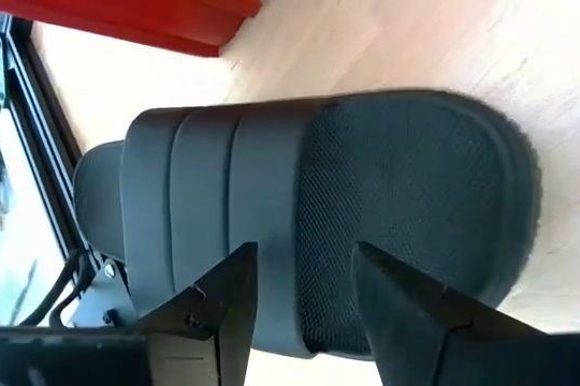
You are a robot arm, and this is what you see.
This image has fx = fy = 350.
### If the meshed footbed located at (410, 171) were picked up and set down at the ribbed strap located at (206, 183), which way would it have moved across the image: left or right? Answer in JSON.
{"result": "left"}

### Hey, if I want the gripper to line up with the ribbed strap located at (206, 183), should it head down or up in the picture? Answer in JSON.
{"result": "up"}

